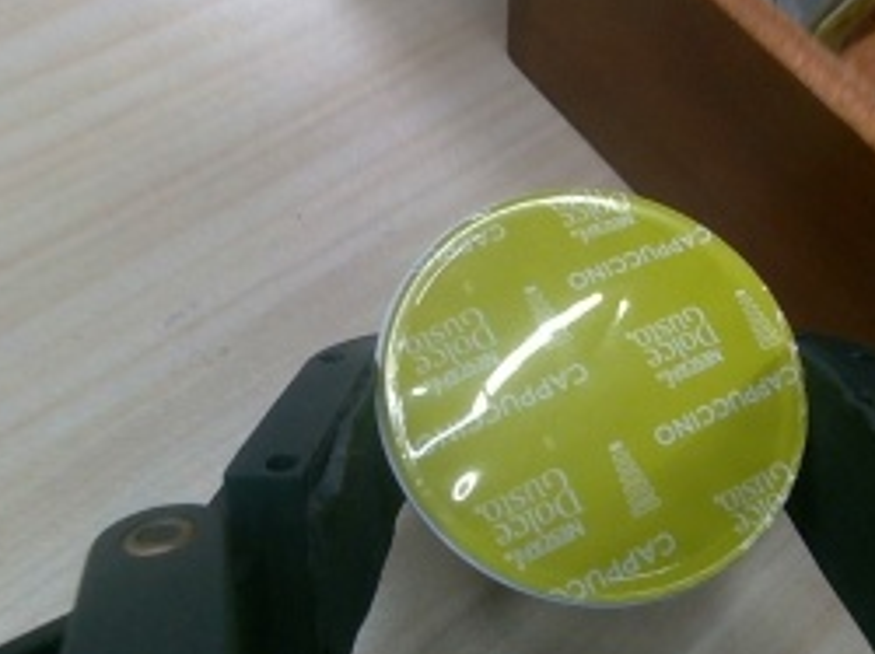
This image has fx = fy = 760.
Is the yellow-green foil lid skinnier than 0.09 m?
yes
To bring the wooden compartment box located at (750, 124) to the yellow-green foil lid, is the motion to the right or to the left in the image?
left
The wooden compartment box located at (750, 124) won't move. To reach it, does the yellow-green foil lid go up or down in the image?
up
